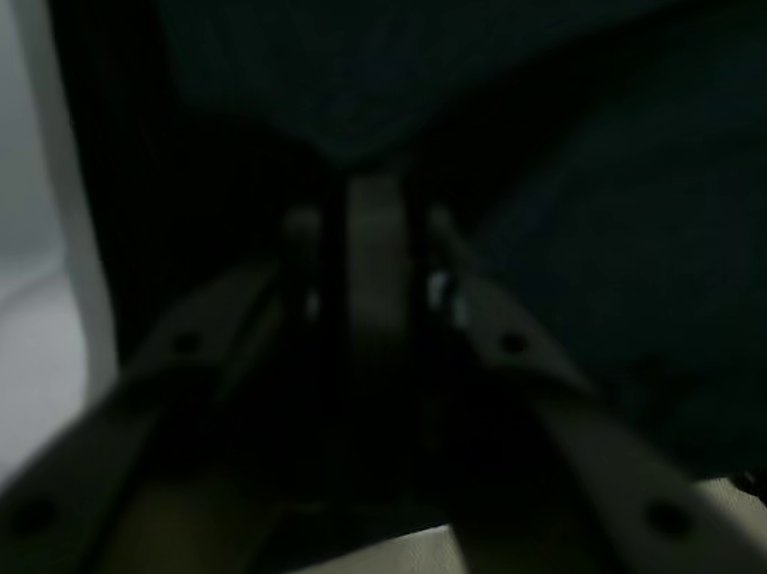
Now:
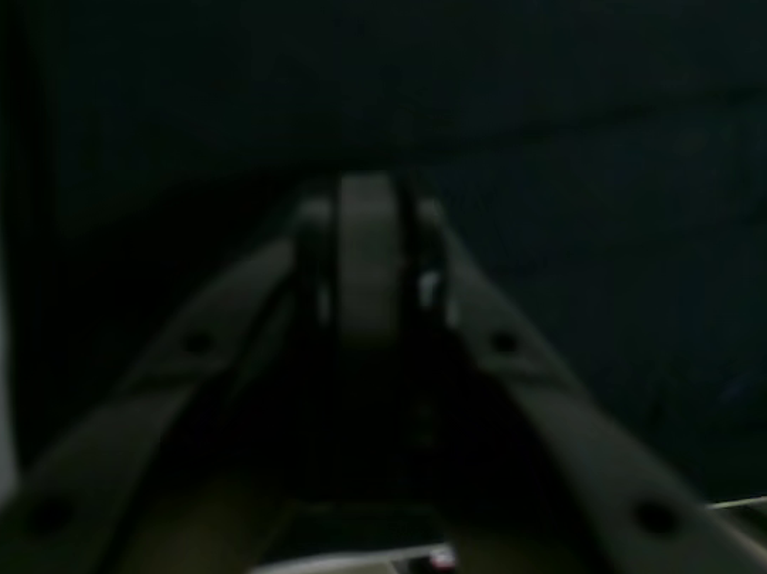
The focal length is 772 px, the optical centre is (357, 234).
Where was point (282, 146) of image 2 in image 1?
[390, 110]
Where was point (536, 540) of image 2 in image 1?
on the gripper
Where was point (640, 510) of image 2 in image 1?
on the gripper
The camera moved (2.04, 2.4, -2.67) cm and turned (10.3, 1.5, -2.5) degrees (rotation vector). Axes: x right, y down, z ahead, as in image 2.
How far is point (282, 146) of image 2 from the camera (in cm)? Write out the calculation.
Match in image 1: (390, 110)
Lens distortion: small
Corrected for the turn = (390, 110) rotated by (-10.3, -1.5, 2.5) degrees = (372, 251)
Parallax in y = 251 - 146 = 105 px
Pixels from centre = 251 - 234 = 17 px
Depth = (focal length * move down - pixels from centre * move ahead) / parallax = (772 * 2.4 - 17 * (-2.67)) / 105 = (1852.8 - (-45.39)) / 105 = 1898.19 / 105 = 18.1 cm
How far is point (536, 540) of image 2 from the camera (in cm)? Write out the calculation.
Match in image 1: it moves with the camera, so can't triangulate
Estimated depth: about 7.2 cm
